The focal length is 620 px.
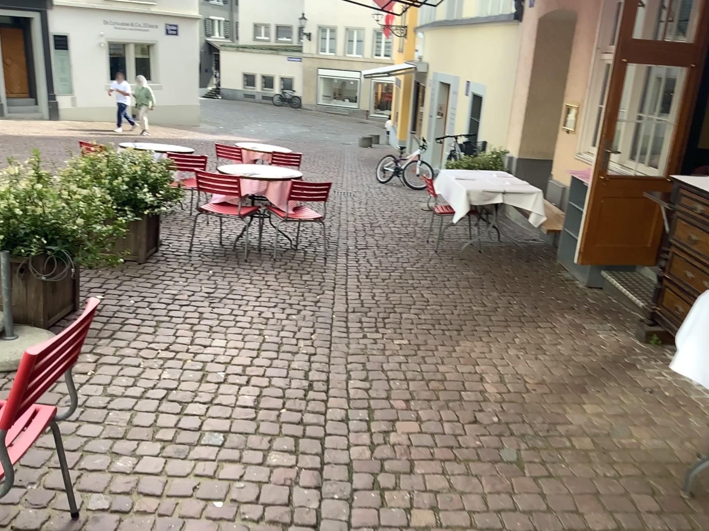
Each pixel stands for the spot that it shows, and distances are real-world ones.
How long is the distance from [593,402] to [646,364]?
766 mm

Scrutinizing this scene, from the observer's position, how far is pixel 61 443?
2.00 metres

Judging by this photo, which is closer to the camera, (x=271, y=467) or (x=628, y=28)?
(x=271, y=467)

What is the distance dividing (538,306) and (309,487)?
114 inches

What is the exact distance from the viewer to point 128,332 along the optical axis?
357cm

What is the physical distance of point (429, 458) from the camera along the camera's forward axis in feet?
8.28

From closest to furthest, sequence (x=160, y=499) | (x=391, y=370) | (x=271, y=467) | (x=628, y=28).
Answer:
1. (x=160, y=499)
2. (x=271, y=467)
3. (x=391, y=370)
4. (x=628, y=28)

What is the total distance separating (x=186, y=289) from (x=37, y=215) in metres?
1.31

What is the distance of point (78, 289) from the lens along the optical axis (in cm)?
380

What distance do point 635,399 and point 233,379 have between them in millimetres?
2020

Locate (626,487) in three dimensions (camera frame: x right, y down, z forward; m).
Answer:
(1.03, 0.85, 2.37)

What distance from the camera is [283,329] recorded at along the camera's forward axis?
3.91 m

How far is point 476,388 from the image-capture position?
320 centimetres

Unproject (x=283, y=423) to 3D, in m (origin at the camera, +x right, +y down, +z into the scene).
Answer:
(-0.31, 0.69, 2.74)

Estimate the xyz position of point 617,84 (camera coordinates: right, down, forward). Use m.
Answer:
(1.94, -1.34, 4.60)

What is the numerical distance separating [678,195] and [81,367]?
3.43 m

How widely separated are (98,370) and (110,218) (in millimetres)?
1317

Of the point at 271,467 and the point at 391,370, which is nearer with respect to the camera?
the point at 271,467

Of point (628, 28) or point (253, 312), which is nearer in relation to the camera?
point (253, 312)

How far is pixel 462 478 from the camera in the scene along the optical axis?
239 cm

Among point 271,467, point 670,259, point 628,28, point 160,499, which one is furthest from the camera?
point 628,28

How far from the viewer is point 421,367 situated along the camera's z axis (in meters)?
3.44

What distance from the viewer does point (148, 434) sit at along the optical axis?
8.27 feet
